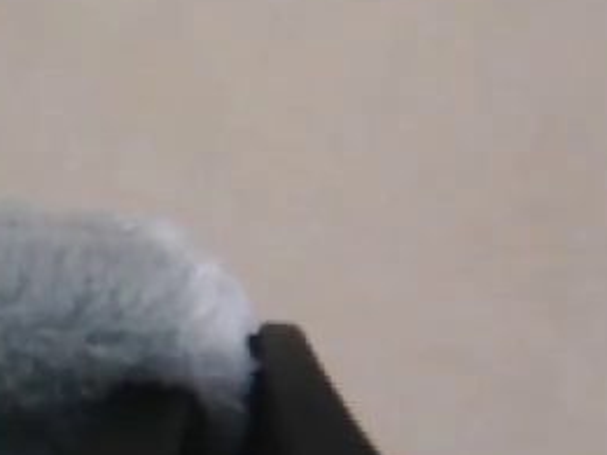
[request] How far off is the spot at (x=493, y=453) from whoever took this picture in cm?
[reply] Its depth is about 35 cm.
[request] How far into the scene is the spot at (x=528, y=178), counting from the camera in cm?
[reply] Its depth is about 38 cm.
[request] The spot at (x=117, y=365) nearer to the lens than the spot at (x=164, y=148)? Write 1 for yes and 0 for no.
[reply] 1
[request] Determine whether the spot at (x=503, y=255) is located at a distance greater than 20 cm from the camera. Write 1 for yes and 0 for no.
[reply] 1
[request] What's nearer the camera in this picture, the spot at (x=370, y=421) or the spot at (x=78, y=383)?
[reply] The spot at (x=78, y=383) is in front.
